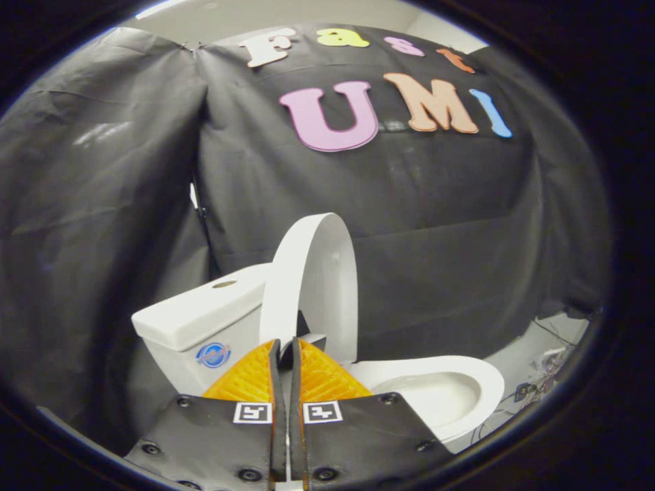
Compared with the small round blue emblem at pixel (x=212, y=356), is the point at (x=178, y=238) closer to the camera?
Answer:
Nope.
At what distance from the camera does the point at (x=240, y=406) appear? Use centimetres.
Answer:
~5.5 cm.
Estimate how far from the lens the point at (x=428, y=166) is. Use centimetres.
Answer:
~66.1 cm.
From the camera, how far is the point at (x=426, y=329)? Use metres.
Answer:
~0.727 m.
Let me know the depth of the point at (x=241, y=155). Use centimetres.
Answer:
~66.0 cm.
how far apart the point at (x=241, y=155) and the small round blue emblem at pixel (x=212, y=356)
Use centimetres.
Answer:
~69.8 cm.
